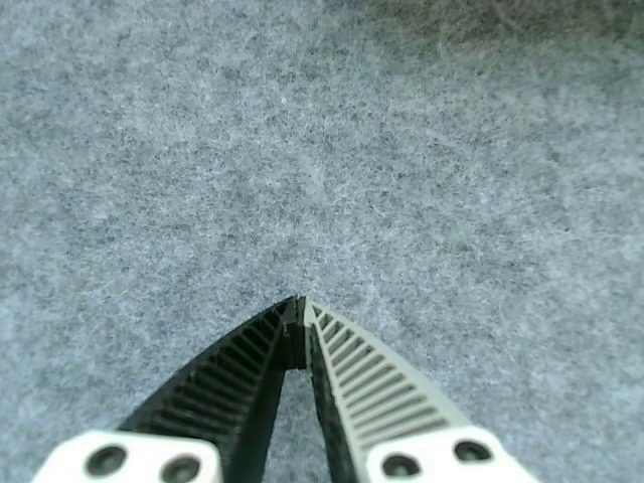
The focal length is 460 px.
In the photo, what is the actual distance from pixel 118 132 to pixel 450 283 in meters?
0.101

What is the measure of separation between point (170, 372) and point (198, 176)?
54mm

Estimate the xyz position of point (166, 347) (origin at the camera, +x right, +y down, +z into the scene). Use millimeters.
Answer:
(-40, 30, 125)

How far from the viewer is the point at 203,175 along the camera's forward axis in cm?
12.6

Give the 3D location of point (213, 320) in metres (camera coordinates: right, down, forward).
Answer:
(-0.027, 0.023, 0.125)

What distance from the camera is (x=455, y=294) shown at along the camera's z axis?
0.123 meters

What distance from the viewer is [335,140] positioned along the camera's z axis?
0.412 feet

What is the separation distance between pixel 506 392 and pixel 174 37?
0.435ft

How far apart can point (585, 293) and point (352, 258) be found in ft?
0.205

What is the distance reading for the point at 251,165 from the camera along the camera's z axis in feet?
0.413

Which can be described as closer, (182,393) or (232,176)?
(182,393)

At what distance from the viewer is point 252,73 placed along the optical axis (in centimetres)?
12.7

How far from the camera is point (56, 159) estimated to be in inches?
5.05

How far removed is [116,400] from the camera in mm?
124

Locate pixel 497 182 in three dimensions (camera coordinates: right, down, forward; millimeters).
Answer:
(50, -14, 124)

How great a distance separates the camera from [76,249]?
12.7cm

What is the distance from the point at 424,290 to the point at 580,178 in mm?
52

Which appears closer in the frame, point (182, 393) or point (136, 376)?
point (182, 393)

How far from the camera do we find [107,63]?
0.422 ft

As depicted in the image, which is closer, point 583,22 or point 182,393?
point 182,393
